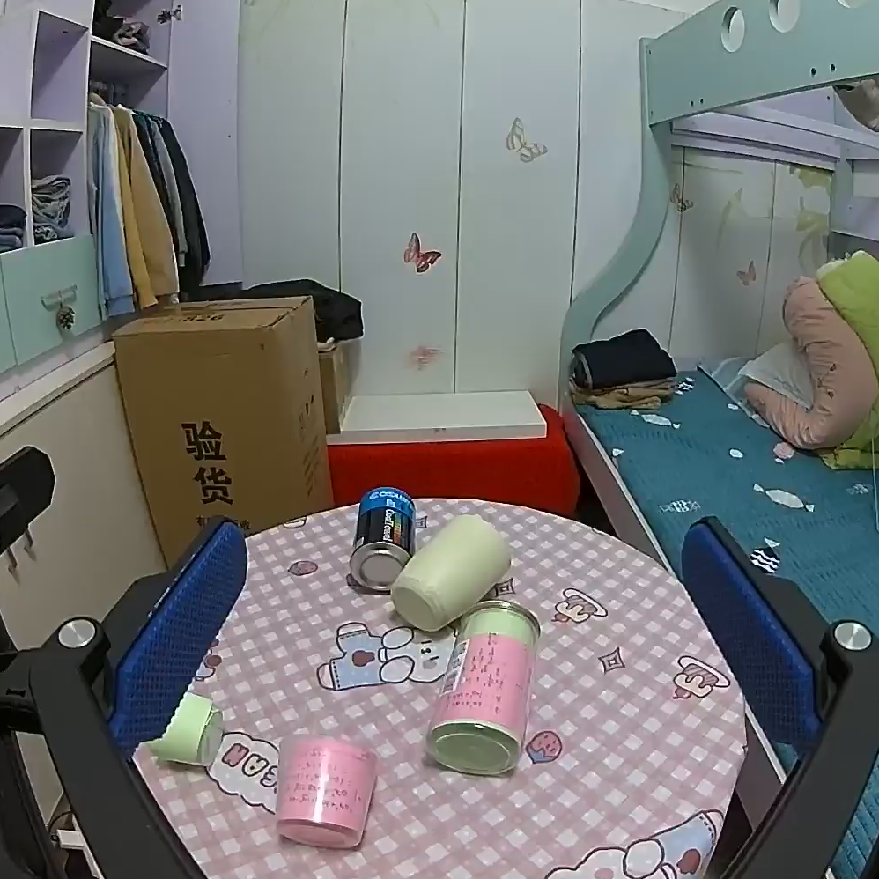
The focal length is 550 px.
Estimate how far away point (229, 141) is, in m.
1.538
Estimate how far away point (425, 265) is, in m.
1.776
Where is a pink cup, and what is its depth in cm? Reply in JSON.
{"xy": [325, 776], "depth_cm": 25.9}
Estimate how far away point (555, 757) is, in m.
0.325
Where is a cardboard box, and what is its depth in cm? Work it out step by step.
Pixel: (335, 363)
Endpoints: (335, 343), (335, 432)
Span in pixels = 432 - 343 = 89 px
Physical span ≈ 26.8 cm
Depth = focal length * physical span / span in pixels = 550 * 26.8 / 89 = 165.6 cm
